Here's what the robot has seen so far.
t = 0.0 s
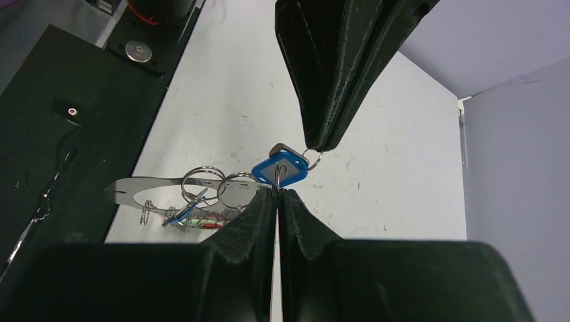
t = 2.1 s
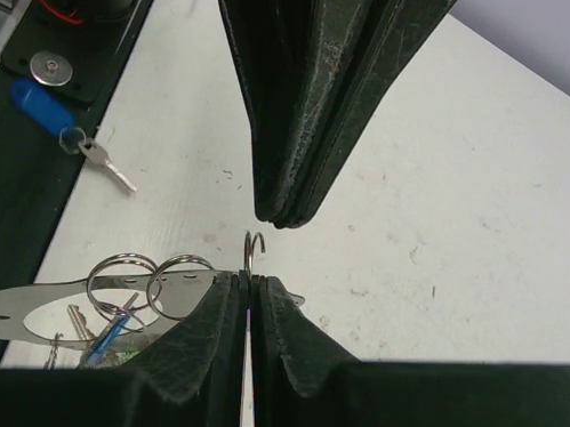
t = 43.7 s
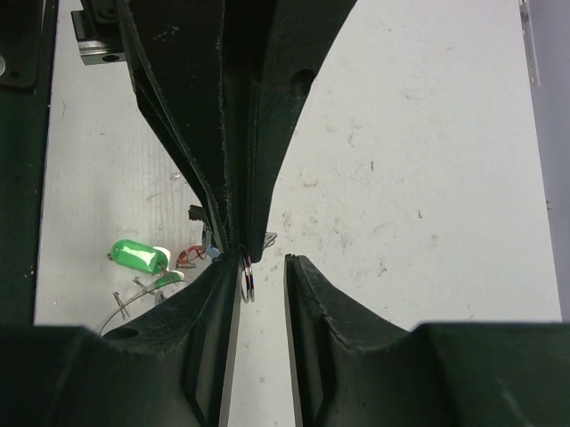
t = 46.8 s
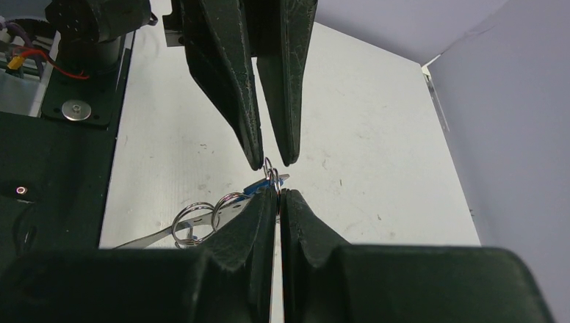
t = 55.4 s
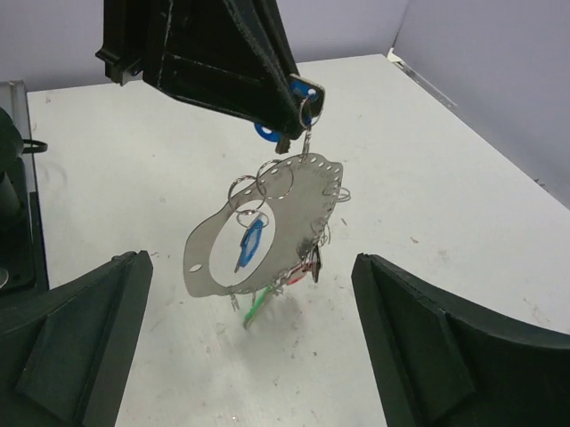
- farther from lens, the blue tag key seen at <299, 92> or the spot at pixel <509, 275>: the spot at pixel <509, 275>
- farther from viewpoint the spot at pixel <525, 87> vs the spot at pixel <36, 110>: the spot at pixel <525, 87>
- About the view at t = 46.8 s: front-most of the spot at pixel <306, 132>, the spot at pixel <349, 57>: the spot at pixel <306, 132>
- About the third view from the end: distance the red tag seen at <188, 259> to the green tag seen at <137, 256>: 0.047 m
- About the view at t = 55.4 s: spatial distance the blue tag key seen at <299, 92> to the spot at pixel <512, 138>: 0.647 m
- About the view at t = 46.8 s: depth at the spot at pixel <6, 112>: 0.340 m
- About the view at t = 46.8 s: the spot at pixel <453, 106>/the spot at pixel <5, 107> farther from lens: the spot at pixel <453, 106>
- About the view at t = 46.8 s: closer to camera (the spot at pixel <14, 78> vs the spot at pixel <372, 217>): the spot at pixel <14, 78>
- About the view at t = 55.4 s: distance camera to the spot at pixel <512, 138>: 0.707 m
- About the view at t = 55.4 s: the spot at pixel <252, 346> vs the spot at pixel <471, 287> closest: the spot at pixel <252, 346>
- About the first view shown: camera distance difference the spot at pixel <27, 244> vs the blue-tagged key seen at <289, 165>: 0.110 m
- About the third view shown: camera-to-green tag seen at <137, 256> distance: 0.325 m
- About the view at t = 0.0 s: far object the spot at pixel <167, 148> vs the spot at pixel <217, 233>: the spot at pixel <167, 148>
